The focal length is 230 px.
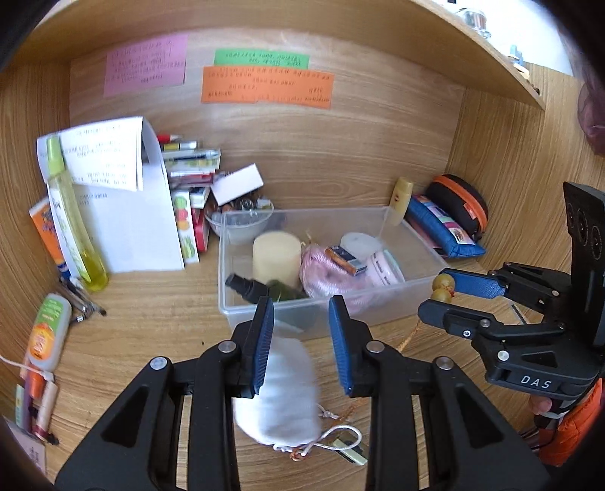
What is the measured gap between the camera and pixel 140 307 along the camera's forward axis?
0.231 metres

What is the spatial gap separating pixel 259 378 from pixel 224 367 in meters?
0.013

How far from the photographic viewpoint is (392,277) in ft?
0.821

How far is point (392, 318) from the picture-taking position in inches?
10.42

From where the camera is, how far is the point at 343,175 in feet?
1.390

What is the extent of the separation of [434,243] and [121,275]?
531mm

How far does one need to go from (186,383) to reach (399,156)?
19.32 inches

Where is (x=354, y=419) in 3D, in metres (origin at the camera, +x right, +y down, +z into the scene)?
(0.048, 0.160, 0.166)

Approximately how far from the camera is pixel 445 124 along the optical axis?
0.394 metres

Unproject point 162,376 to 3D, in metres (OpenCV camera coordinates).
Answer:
(-0.049, 0.046, 0.060)

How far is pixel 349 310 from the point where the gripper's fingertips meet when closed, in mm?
104

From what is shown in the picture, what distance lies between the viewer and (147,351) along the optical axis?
18.9 cm

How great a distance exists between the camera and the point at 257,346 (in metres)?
0.085

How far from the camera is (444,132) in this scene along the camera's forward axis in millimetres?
407

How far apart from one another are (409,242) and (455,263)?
171 mm

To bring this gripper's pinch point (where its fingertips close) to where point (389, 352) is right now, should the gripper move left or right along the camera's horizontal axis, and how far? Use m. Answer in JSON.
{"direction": "right", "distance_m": 0.032}

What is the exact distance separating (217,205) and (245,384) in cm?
28.9

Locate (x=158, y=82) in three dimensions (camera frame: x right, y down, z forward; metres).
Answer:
(-0.219, -0.246, 0.236)

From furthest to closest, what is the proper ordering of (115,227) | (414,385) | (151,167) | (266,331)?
(115,227) > (151,167) > (266,331) > (414,385)

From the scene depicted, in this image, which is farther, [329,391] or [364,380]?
[329,391]

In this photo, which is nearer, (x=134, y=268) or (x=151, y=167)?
(x=151, y=167)

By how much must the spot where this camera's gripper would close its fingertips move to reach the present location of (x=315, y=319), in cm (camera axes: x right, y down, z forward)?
(1.2, 3.5, 8.0)

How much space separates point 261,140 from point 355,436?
0.409 m

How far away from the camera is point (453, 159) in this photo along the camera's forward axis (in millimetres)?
432

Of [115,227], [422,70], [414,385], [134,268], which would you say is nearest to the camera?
[414,385]

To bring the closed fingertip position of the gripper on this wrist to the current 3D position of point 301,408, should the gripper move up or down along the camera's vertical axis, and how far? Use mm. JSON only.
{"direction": "down", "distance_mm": 63}
